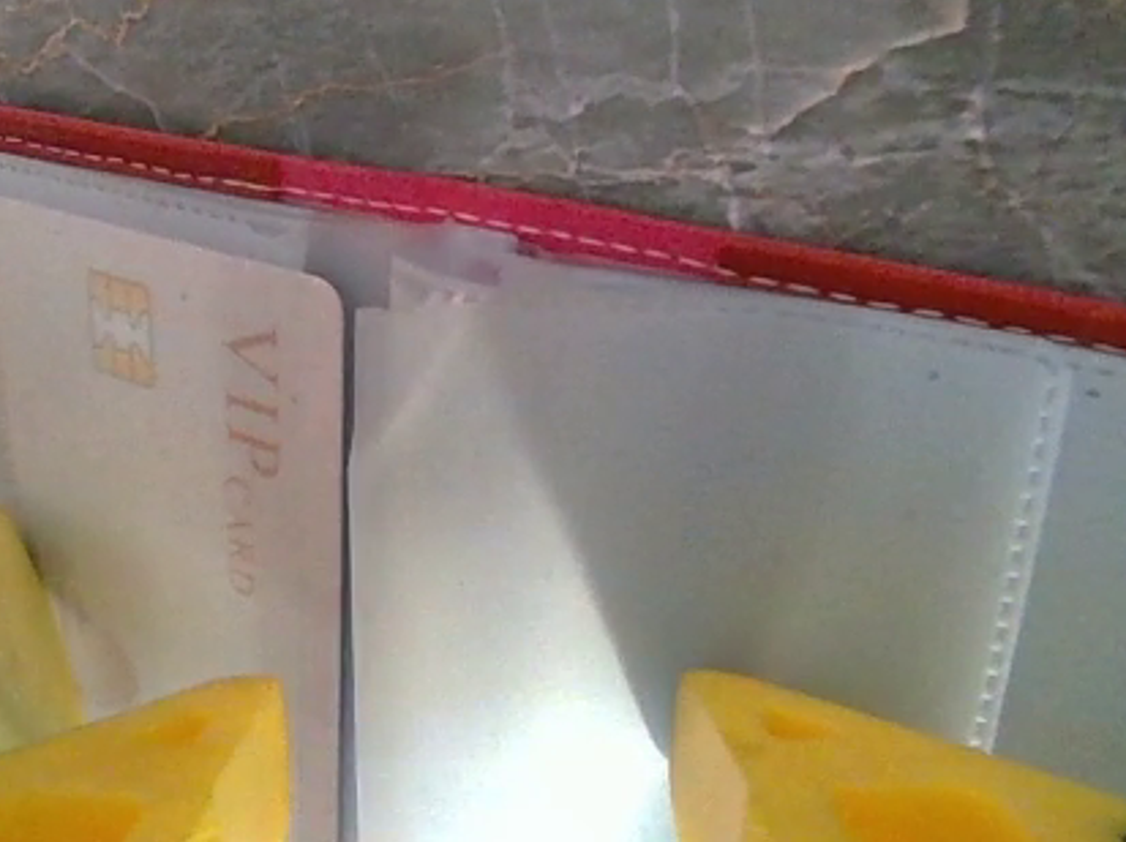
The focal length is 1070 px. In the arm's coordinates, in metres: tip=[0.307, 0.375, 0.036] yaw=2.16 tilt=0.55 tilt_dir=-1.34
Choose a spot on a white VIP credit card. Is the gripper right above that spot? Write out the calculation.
White VIP credit card: at (203, 453)
Where the gripper would land: (537, 656)
Gap right in the picture ≈ -0.040 m
Gap up in the picture ≈ 0.014 m
Picture right, in the arm's axes = (cos(yaw), sin(yaw)) = (cos(2.16), sin(2.16)) = (-0.556, 0.831)
Picture up, in the arm's axes = (-sin(yaw), cos(yaw)) = (-0.831, -0.556)
Move = gap right × picture right + gap up × picture up = -0.040 × (-0.556, 0.831) + 0.014 × (-0.831, -0.556) = (0.011, -0.041) m
Target = tip + move = (0.307, 0.375) + (0.011, -0.041) = (0.318, 0.334) m
Length of the move = √(0.011² + (-0.041)²) = 0.042 m
Lined up (within 0.02 m)? 0.042 ≥ 0.02, so no
